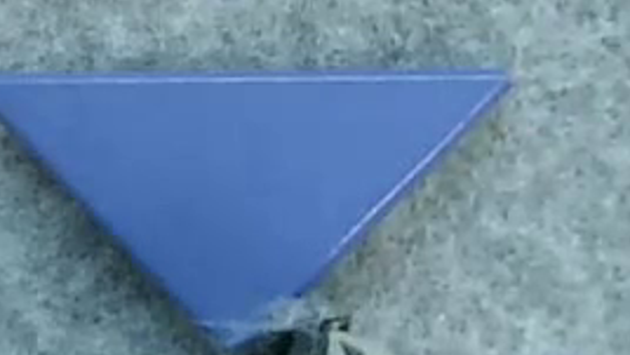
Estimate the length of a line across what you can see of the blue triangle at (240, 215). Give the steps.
Physical size ≈ 3.0 cm
Opposite edges: (239, 77), (241, 340)
Size in pixels = √((241 - 239)² + (340 - 77)²) = 263 px
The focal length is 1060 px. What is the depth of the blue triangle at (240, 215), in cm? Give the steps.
Depth = focal length × physical size / size in pixels = 1060 × 3.0 / 263 = 12.1 cm
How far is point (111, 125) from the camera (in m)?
0.121
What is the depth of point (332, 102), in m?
0.121
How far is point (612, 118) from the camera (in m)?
0.126
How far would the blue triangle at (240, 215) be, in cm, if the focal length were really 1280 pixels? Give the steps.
Depth = focal length × physical size / size in pixels = 1280 × 3.0 / 263 = 14.6 cm
